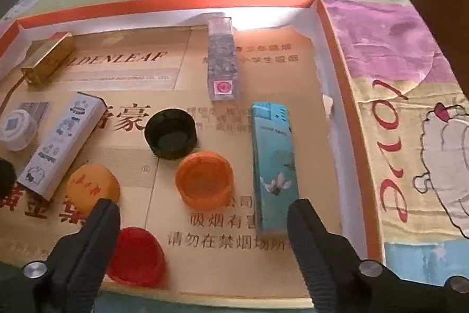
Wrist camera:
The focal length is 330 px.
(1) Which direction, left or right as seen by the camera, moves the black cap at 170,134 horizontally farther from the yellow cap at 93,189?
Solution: right
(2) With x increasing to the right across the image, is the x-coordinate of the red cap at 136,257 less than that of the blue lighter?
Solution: yes
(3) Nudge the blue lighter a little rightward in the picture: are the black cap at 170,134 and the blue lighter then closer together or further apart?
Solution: further apart
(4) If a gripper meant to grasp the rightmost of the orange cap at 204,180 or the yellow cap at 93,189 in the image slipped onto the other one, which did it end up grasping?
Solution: the yellow cap
